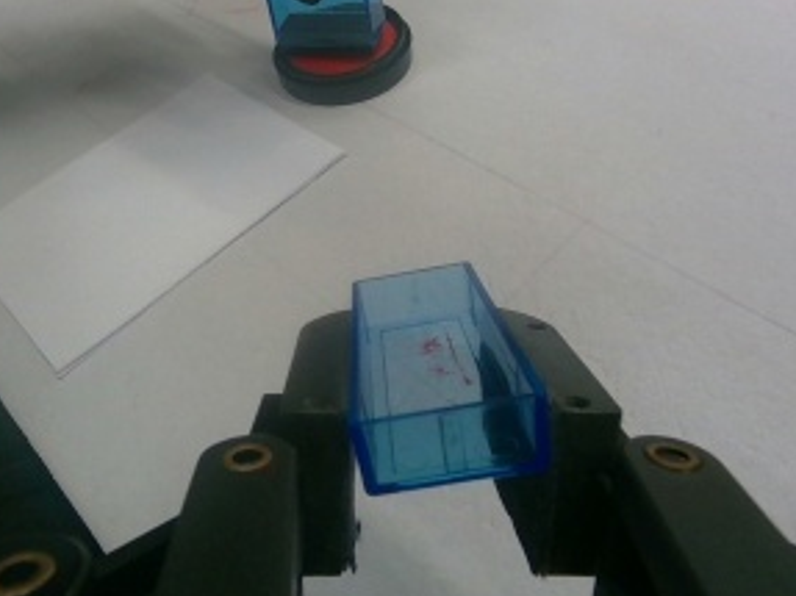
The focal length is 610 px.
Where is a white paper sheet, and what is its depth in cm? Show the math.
Pixel: (90, 248)
Edge pixels: (9, 307), (265, 108)
Size in the image = √((265 - 9)² + (307 - 108)²) = 324 px
Physical size ≈ 14.6 cm
Distance from the camera = focal length × physical size / size in the image = 610 × 14.6 / 324 = 27.5 cm
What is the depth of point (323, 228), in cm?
24.6
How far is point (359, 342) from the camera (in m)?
0.100
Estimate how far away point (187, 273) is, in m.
0.242
